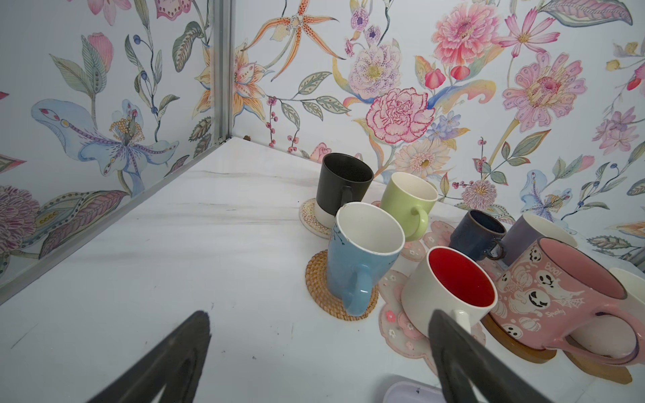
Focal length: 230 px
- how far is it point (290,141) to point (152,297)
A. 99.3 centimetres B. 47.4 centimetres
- B. 47.4 centimetres
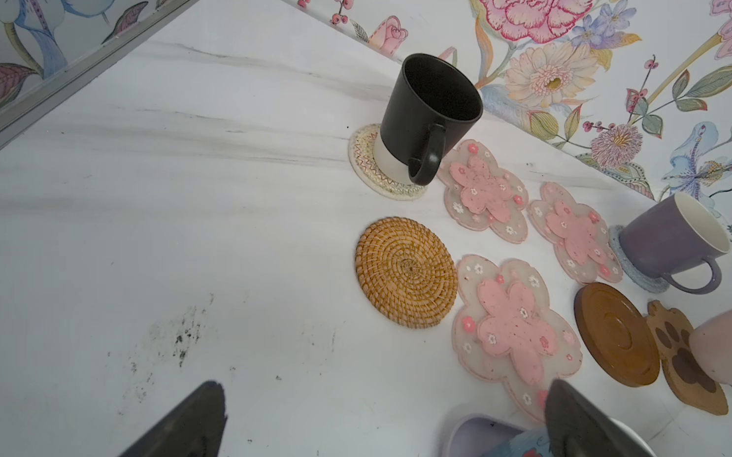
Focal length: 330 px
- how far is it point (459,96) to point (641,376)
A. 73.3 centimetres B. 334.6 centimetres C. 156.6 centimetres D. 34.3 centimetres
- D. 34.3 centimetres
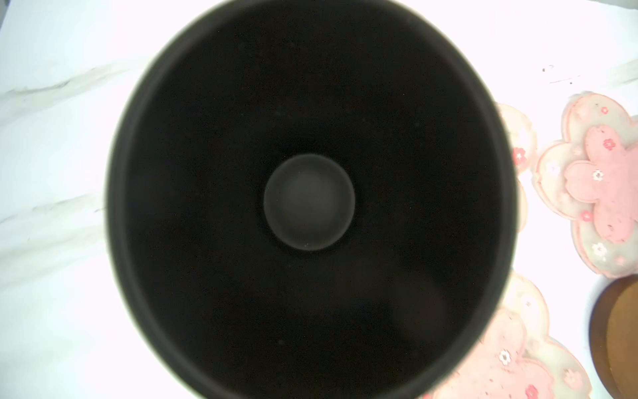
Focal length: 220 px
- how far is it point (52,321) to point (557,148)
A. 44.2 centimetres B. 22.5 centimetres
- A. 44.2 centimetres
